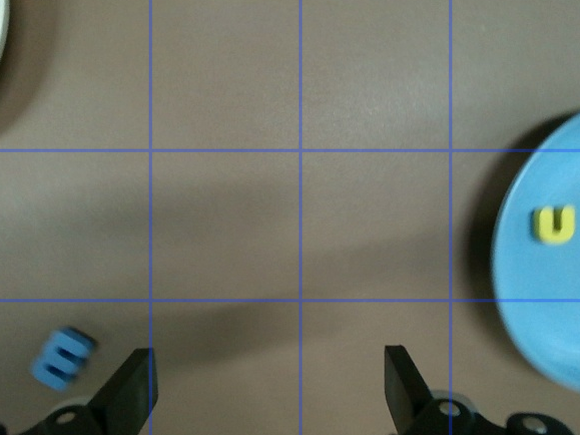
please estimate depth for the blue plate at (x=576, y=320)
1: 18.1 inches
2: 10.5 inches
2
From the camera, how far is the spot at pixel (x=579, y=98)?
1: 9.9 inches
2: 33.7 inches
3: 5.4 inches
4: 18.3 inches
1
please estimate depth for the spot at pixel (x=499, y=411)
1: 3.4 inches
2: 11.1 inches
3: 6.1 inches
2
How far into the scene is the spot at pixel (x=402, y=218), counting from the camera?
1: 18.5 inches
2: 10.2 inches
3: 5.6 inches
2
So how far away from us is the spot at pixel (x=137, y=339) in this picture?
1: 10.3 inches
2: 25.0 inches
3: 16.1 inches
1
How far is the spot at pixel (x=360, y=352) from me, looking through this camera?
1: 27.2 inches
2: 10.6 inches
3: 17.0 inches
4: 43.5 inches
2
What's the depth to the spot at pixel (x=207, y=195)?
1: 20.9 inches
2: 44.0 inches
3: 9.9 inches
3
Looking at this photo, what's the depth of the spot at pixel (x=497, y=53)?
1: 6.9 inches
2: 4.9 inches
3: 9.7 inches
3
